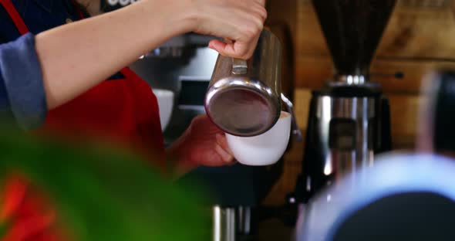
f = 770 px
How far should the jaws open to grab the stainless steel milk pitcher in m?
~0.083 metres
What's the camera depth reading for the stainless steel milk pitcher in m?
~0.836 metres
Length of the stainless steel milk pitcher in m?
~0.120 metres
